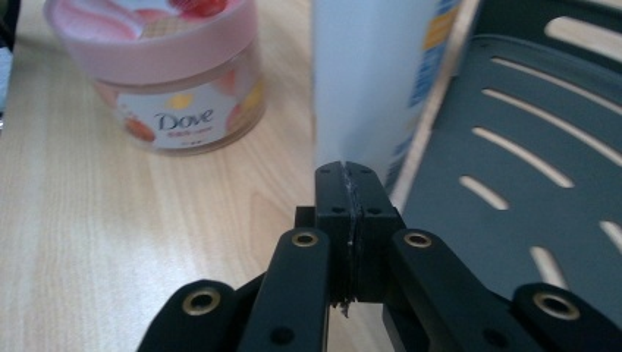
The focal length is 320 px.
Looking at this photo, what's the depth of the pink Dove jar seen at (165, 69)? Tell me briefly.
I'd estimate 13.5cm.
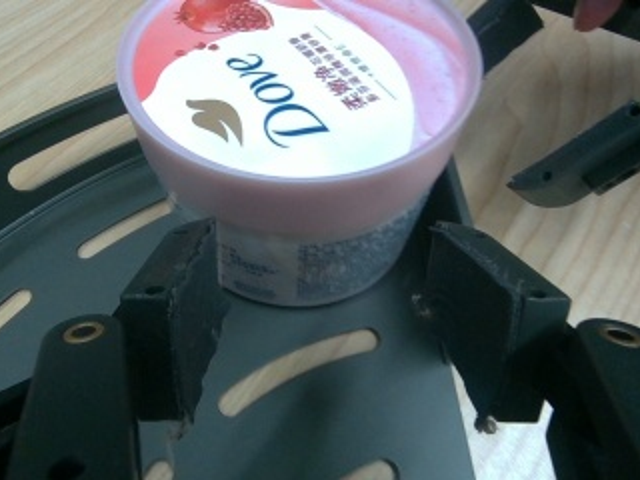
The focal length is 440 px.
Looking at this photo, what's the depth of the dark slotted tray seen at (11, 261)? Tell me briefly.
I'd estimate 15.3cm.
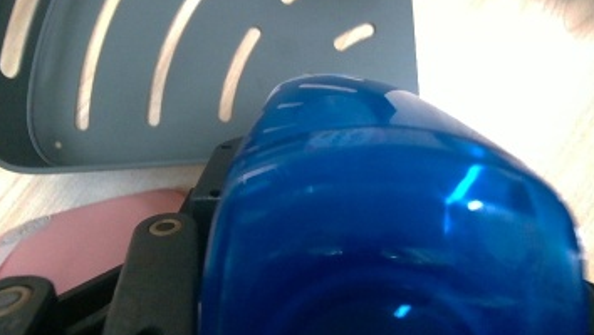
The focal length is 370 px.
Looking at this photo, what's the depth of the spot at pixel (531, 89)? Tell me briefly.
I'd estimate 21.5cm.
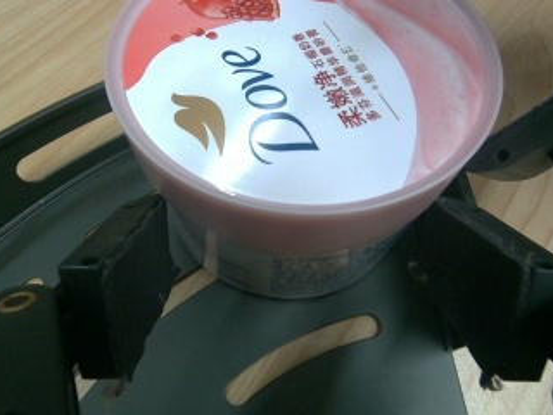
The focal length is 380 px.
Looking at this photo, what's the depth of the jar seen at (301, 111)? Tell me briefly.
I'd estimate 7.3cm.
